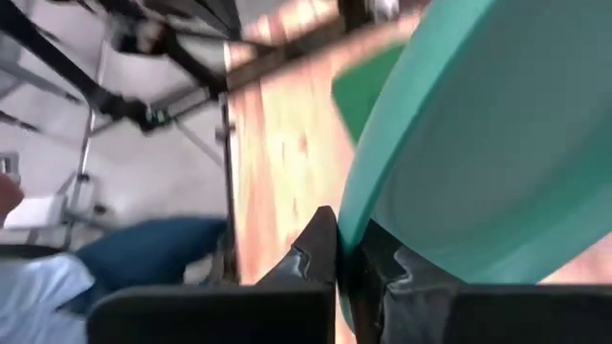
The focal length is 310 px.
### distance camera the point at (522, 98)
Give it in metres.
From the lens, the point at (522, 98) is about 0.115 m away.

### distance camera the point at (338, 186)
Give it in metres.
From the lens, the point at (338, 186) is about 0.572 m away.

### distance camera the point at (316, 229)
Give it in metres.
From the lens, the point at (316, 229) is about 0.084 m away.

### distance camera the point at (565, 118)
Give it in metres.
From the lens, the point at (565, 118) is about 0.134 m away.

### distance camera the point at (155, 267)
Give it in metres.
From the lens, the point at (155, 267) is about 0.848 m away.

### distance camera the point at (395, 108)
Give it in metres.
From the lens, the point at (395, 108) is about 0.069 m away.

